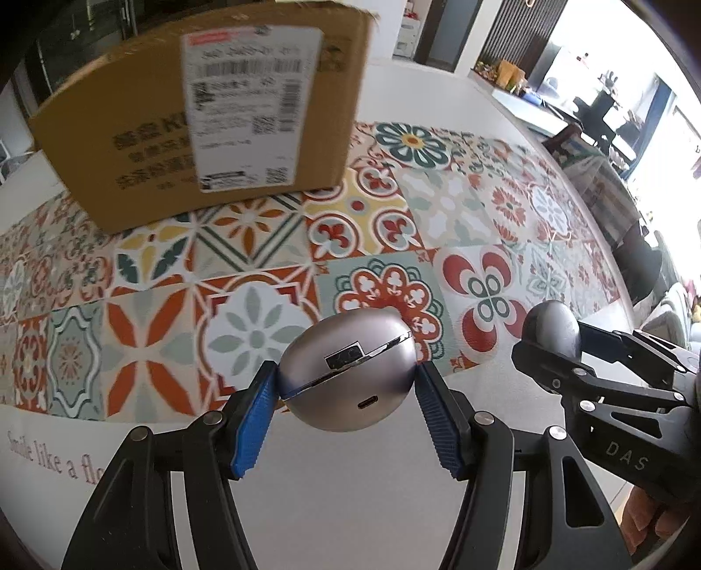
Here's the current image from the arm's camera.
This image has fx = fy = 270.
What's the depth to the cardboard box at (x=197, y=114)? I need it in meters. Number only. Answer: 0.116
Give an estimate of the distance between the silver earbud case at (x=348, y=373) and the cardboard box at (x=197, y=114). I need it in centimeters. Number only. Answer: 16.8
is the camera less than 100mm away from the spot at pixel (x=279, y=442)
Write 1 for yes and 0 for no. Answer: 0
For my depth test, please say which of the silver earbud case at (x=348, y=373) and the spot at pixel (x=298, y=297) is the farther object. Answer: spot at pixel (x=298, y=297)
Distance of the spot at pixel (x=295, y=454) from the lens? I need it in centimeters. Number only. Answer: 14.4
